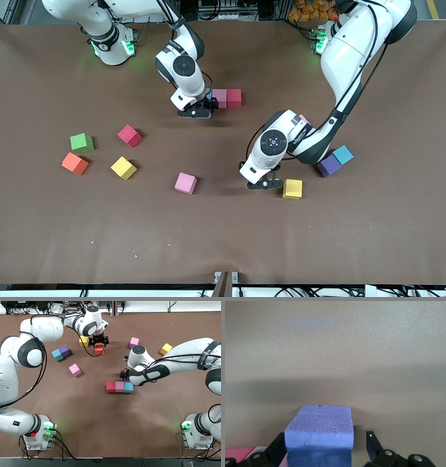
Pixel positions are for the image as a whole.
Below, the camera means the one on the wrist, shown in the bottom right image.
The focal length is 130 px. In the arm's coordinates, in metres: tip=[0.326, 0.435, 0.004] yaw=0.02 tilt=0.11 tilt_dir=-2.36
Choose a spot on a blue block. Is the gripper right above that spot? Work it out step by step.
Blue block: pixel (320, 432)
Where the gripper would land: (327, 433)
Gap right in the image ≈ 0.002 m
Gap up in the image ≈ 0.032 m
Image right, in the arm's axes = (cos(yaw), sin(yaw)) = (cos(0.02), sin(0.02)) = (1.000, 0.020)
Image up, in the arm's axes = (-sin(yaw), cos(yaw)) = (-0.020, 1.000)
Move = gap right × image right + gap up × image up = 0.002 × (1.000, 0.020) + 0.032 × (-0.020, 1.000) = (0.001, 0.032) m
Target = tip + move = (0.326, 0.435) + (0.001, 0.032) = (0.327, 0.467) m
Distance to move = √(0.001² + 0.032²) = 0.032 m
Lined up (within 0.02 m)? 0.032 ≥ 0.02, so no
